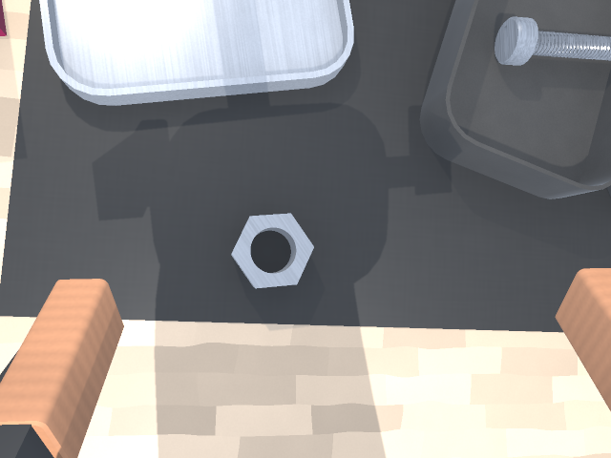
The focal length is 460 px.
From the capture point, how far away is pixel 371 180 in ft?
0.765

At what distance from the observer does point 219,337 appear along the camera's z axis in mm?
215

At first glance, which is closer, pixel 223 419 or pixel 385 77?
pixel 223 419

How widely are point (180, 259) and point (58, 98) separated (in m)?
0.092

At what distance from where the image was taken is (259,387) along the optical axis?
216mm

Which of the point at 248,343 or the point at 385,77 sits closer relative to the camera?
the point at 248,343

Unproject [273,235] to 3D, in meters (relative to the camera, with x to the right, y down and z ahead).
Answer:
(-0.015, 0.003, 0.223)

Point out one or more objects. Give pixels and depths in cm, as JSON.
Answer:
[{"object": "nut", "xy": [294, 240], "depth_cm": 20.7}, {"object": "tray", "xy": [522, 100], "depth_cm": 24.8}, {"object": "bolt", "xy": [532, 41], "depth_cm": 22.7}]

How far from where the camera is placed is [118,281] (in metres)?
0.209

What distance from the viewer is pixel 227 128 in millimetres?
223

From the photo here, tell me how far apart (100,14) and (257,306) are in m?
0.155

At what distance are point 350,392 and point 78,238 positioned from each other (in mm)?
146

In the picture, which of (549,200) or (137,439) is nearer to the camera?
(137,439)

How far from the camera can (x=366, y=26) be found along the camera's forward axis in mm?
240

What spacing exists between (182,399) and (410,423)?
0.110 meters

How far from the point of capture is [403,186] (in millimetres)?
236

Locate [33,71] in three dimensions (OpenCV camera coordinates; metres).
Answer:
(-0.124, -0.072, 0.210)

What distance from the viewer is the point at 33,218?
205 mm
